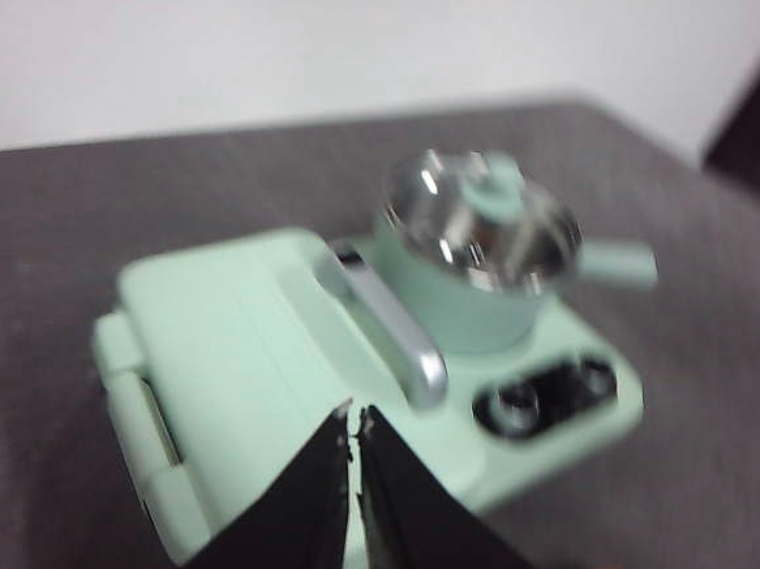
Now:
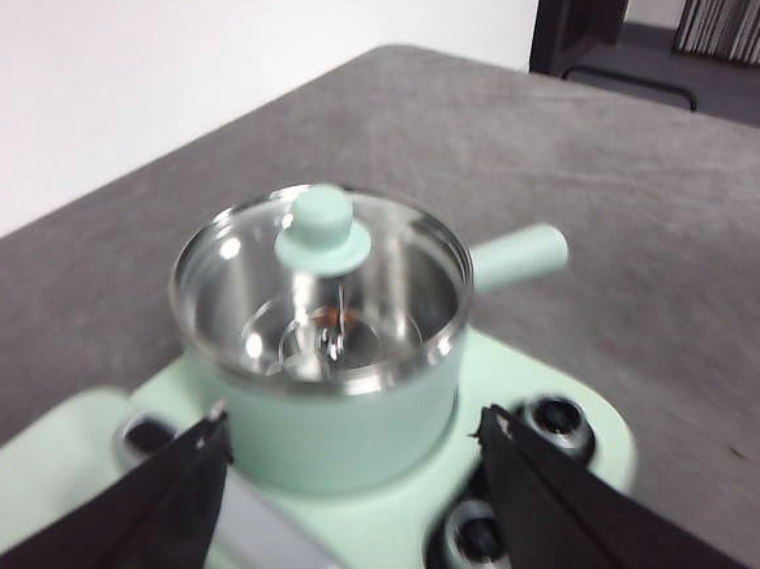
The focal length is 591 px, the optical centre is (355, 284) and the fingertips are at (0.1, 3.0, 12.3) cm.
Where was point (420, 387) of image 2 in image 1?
[514, 306]
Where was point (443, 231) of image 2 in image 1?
[573, 224]
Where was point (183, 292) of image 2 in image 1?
[392, 186]
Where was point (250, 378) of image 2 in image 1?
[420, 249]
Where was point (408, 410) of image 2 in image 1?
[500, 316]
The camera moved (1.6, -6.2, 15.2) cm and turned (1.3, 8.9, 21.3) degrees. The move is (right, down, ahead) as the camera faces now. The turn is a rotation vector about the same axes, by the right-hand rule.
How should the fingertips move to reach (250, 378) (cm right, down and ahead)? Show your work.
Same point in image 1: (420, 249)
Lens distortion: small
Without the rotation = (420, 249) rotated by (-1.3, -8.9, -21.3) degrees = (315, 258)
Shift in y = 258 - 378 = -120 px
Pixels from centre = 258 - 284 = -26 px
Depth = (focal length * move down - pixels from centre * move ahead) / shift = (591 * (-6.2) - (-26) * 15.2) / (-120) = (-3664.2 - (-395.2)) / (-120) = -3269 / (-120) = 27.2 cm
Right of the camera = (x - centre x) * depth / focal length = (250 - 355) * 27.2 / 591 = -4.8 cm
Down from the camera = (y - centre y) * depth / focal length = (378 - 284) * 27.2 / 591 = 4.3 cm
Offset = (right, down, depth) - fingertips = (-4.8, 4.3, 27.2) - (0.1, 3.0, 12.3) = (-4.9, 1.3, 14.9) cm
Between the fingers? no
